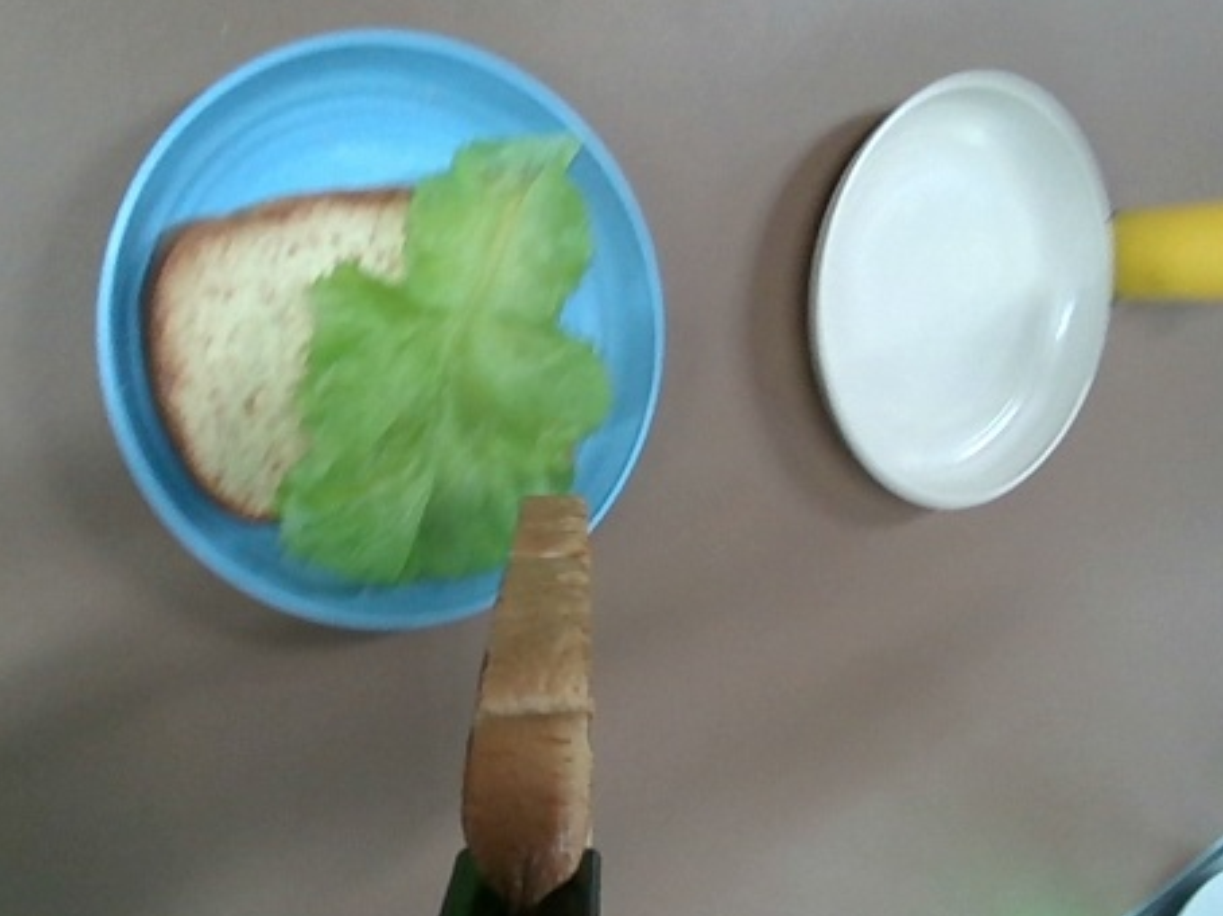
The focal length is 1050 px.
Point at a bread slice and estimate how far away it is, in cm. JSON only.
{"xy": [233, 281], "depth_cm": 32.8}
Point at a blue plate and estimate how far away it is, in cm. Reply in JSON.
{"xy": [340, 111], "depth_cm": 35.0}
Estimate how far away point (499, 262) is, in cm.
35.4
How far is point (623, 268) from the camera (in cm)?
40.1
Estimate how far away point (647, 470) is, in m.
0.445
